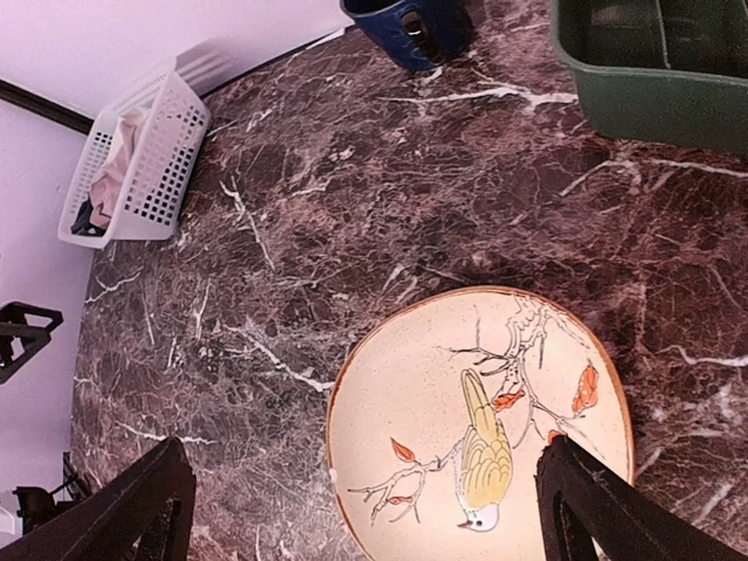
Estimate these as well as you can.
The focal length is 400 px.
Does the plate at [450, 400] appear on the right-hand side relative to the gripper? Yes
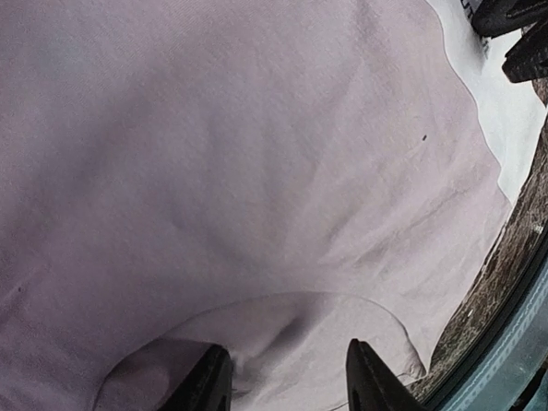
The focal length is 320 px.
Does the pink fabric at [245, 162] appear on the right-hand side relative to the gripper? No
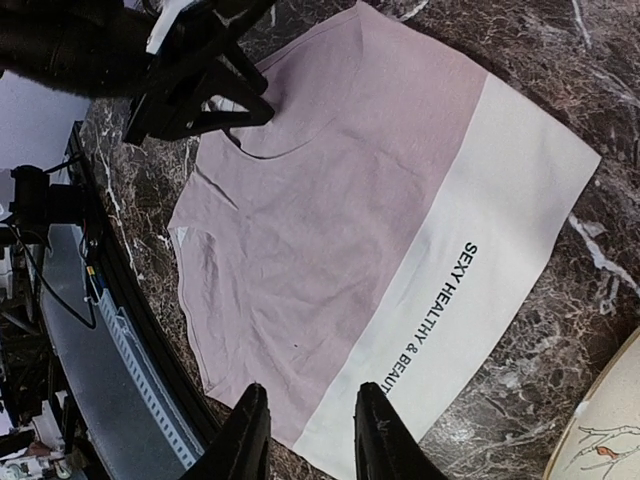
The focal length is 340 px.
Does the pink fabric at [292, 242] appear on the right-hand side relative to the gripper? No
